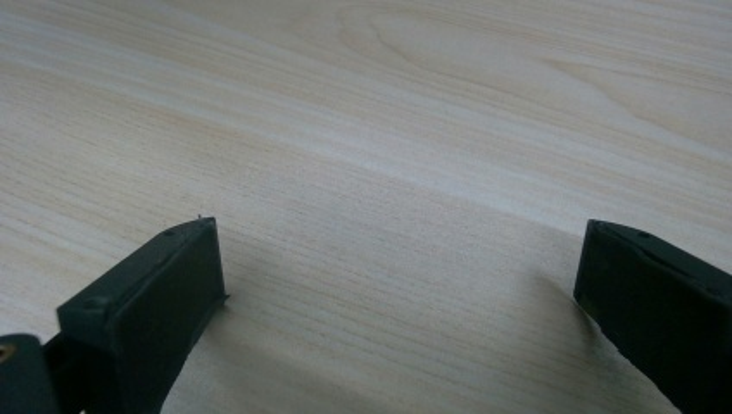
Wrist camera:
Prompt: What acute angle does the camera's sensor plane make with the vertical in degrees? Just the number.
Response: 62

